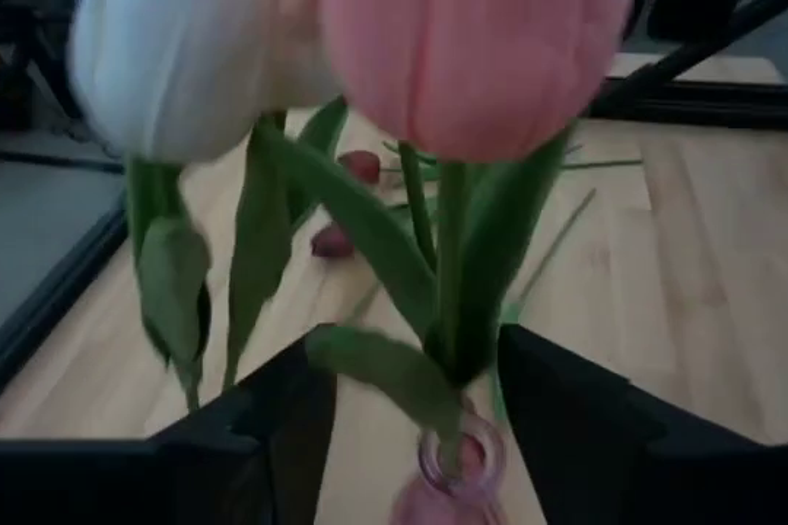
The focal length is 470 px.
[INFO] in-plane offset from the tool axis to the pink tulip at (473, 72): right: 0.1 inches / up: 2.3 inches
